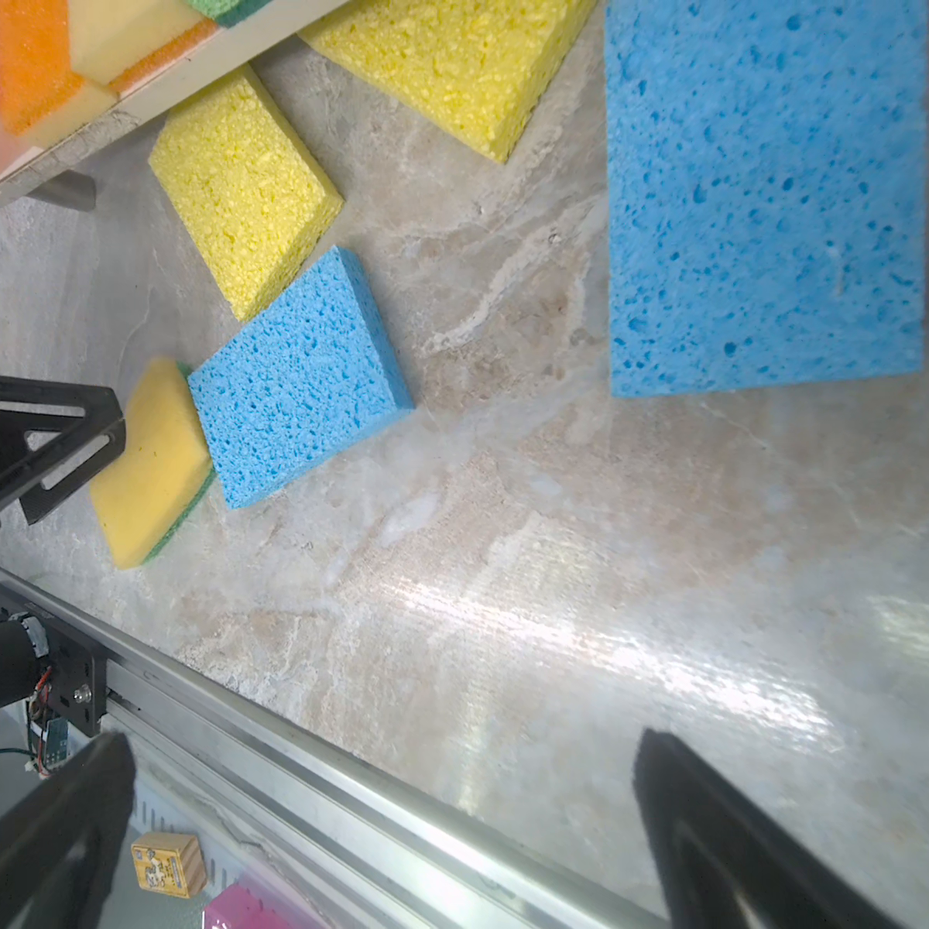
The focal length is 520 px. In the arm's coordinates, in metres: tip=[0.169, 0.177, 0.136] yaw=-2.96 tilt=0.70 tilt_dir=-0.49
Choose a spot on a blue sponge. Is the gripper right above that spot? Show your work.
Blue sponge: at (766, 98)
Spot straight below the gripper: (577, 592)
Gap right in the image ~ 0.054 m
Gap up in the image ~ 0.147 m
Image right, in the arm's axes = (cos(yaw), sin(yaw)) = (cos(-2.96), sin(-2.96)) = (-0.984, -0.181)
Image up, in the arm's axes = (-sin(yaw), cos(yaw)) = (0.181, -0.984)
Move = gap right * image right + gap up * image up = 0.054 * (-0.984, -0.181) + 0.147 * (0.181, -0.984) = (-0.027, -0.154) m
New position = tip + move = (0.169, 0.177) + (-0.027, -0.154) = (0.142, 0.023) m
Length of the move = sqrt((-0.027)**2 + (-0.154)**2) = 0.156 m
Lined up (within 0.02 m)? 0.156 >= 0.02, so no
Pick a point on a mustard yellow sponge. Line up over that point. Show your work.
Mustard yellow sponge: at (250, 191)
Spot straight below the gripper: (577, 592)
Gap right in the image ~ -0.157 m
Gap up in the image ~ 0.170 m
Image right, in the arm's axes = (cos(yaw), sin(yaw)) = (cos(-2.96), sin(-2.96)) = (-0.984, -0.181)
Image up, in the arm's axes = (-sin(yaw), cos(yaw)) = (0.181, -0.984)
Move = gap right * image right + gap up * image up = -0.157 * (-0.984, -0.181) + 0.170 * (0.181, -0.984) = (0.185, -0.139) m
New position = tip + move = (0.169, 0.177) + (0.185, -0.139) = (0.354, 0.038) m
Length of the move = sqrt(0.185**2 + (-0.139)**2) = 0.231 m
Lined up to begin with (within 0.02 m)? 0.231 >= 0.02, so no
